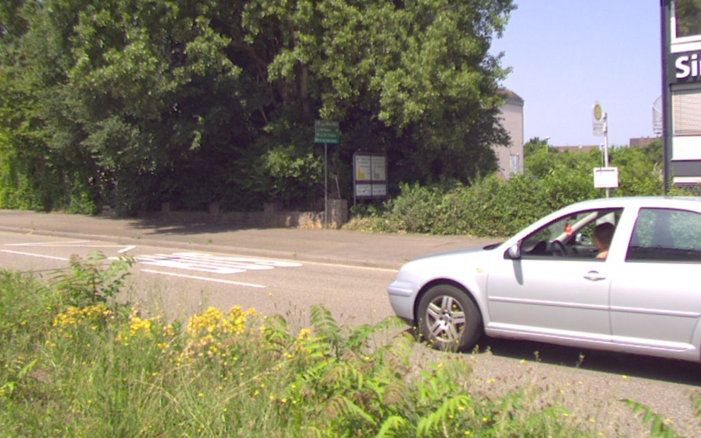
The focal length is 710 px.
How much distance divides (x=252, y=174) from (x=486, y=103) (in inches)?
301

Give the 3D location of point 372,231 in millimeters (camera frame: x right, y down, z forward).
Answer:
(612, 343, 20152)

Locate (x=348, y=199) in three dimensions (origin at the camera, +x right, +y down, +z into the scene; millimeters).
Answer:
(-94, -645, 24503)

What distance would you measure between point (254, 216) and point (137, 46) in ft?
23.2

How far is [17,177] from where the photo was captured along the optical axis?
35301 mm

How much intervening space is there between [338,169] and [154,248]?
6290 millimetres

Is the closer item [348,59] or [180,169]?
[348,59]

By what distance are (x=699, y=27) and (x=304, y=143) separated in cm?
1617

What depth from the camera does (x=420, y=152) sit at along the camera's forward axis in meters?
23.3

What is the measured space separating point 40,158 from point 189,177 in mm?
12129

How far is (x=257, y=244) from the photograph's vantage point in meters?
18.0

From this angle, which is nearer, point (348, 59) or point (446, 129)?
point (348, 59)

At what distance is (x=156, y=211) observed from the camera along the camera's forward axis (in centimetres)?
2799

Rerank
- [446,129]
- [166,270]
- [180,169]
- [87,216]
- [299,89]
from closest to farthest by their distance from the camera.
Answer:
[166,270] → [446,129] → [299,89] → [180,169] → [87,216]

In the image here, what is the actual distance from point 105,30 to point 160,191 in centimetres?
652

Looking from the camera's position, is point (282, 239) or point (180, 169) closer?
point (282, 239)

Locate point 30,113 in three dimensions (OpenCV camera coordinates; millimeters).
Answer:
(-14349, -4578, 31427)

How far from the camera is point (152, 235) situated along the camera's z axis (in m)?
21.7

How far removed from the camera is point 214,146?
2310 cm

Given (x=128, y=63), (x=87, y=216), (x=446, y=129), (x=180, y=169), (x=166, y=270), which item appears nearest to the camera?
(x=166, y=270)

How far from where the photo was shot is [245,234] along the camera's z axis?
825 inches

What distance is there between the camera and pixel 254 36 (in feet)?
65.4

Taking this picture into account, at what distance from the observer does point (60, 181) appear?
107 ft
